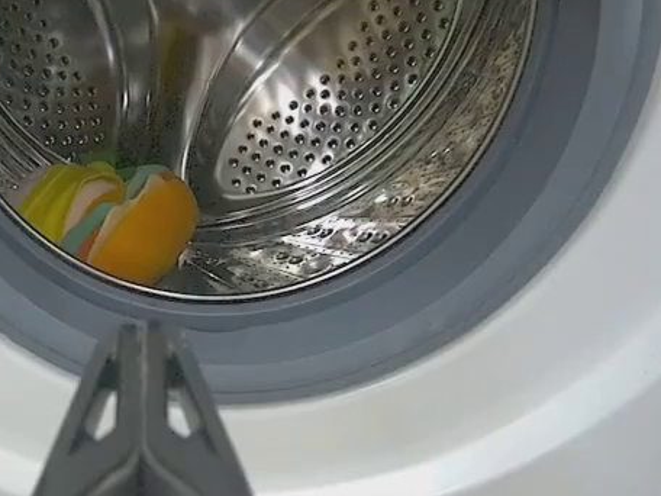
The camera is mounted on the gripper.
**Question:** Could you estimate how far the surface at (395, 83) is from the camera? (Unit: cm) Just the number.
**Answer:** 73.4

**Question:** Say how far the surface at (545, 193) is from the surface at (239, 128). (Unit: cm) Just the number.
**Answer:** 43.5

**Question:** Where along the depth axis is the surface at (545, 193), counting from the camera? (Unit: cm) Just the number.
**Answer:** 35.2

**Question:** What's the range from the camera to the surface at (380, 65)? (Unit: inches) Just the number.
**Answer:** 28.5

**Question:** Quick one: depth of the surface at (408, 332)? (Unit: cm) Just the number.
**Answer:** 37.5

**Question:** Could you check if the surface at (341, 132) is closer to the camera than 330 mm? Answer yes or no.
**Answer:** no

